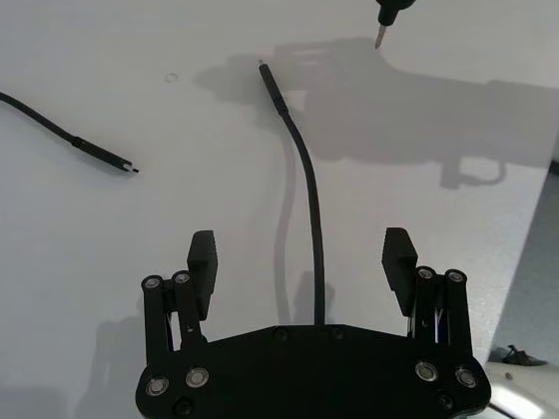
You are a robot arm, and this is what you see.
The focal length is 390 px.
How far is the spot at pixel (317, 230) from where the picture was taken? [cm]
21.9cm or so.

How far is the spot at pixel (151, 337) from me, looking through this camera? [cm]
I'd estimate 12.7cm.

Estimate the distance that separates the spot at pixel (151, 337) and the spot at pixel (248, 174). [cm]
It's about 12.2cm.

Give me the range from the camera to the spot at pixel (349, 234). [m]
About 0.220m.

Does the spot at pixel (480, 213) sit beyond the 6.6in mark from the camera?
yes

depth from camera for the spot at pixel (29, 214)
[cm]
21.2cm from the camera.

